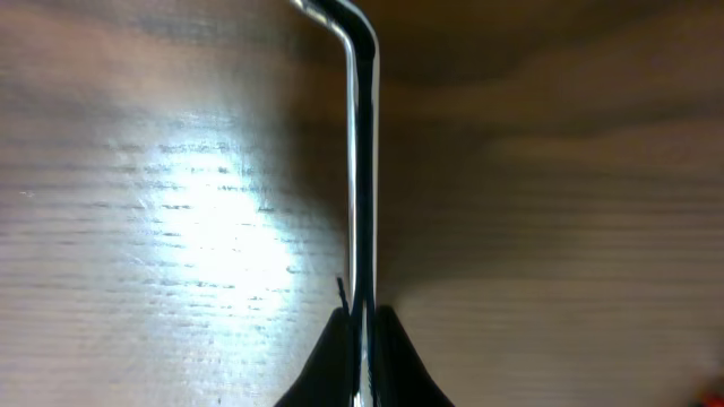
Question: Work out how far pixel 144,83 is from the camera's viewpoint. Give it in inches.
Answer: 3.0 inches

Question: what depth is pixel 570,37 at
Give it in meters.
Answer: 0.076 meters

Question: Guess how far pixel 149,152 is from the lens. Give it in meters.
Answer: 0.083 meters

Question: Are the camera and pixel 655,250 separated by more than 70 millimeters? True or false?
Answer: True

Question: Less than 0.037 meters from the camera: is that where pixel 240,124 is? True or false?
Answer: False

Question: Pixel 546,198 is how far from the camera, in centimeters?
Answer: 9.3 centimeters

